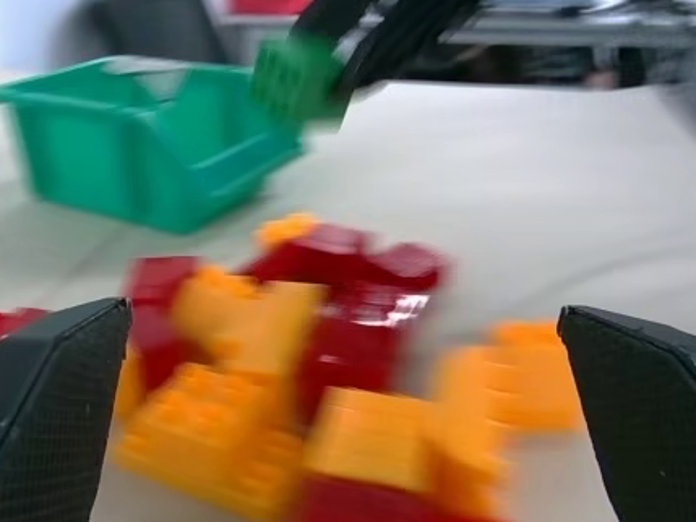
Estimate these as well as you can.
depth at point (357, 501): 163 millimetres.
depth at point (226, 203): 401 millimetres.
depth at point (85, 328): 81 millimetres.
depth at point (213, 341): 235 millimetres.
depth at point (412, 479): 171 millimetres.
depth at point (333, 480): 169 millimetres.
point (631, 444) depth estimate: 83 millimetres.
